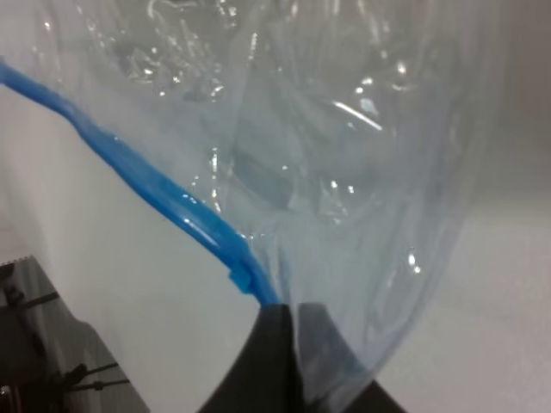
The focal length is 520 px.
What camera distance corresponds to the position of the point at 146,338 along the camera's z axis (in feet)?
1.056

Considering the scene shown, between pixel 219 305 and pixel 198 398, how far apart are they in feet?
0.242

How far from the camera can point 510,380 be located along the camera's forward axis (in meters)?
0.140

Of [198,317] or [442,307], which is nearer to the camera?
[442,307]

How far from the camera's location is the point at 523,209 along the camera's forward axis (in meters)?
0.126

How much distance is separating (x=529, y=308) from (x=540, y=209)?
0.026 m

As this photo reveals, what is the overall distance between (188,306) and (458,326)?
0.157 meters

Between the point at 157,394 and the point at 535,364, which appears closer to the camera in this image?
the point at 535,364

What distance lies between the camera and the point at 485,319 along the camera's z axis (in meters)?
0.141

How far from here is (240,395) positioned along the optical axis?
3.19 inches

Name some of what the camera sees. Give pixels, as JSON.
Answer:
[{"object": "strip", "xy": [146, 184]}]

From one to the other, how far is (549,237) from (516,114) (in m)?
0.030

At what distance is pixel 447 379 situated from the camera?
0.510 feet

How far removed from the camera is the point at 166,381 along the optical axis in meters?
0.314

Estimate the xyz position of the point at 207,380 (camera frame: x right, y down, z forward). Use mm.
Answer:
(-34, 89, 273)

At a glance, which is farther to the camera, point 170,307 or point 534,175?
point 170,307

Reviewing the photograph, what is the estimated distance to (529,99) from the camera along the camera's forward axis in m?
0.118

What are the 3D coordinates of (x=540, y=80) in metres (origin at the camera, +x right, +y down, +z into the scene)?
(0.059, -0.029, 0.116)
